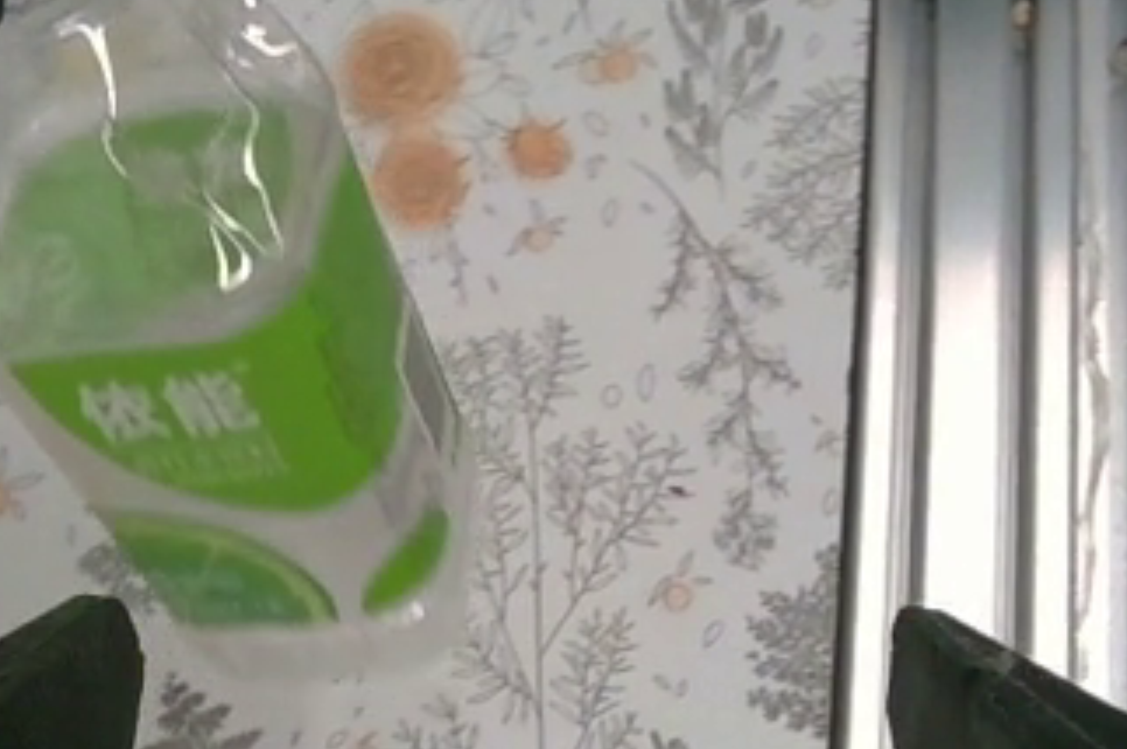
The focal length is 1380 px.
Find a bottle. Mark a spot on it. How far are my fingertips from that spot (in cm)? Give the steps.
Where the fingertips would meet: at (505, 631), depth ≈ 14.9 cm
Bottle: at (138, 225), depth ≈ 18.2 cm
Forward = object depth − fingertip depth = 18.2 − 14.9 = 3.3 cm
Right of the fingertips ≈ -4.9 cm
Down from the fingertips ≈ -5.0 cm
Total distance = √(forward² + right² + down²) = √(3.3² + (-4.9)² + (-5.0)²) = 7.7 cm
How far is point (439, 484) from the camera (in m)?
0.25
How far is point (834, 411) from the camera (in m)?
0.40
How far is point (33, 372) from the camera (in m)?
0.20
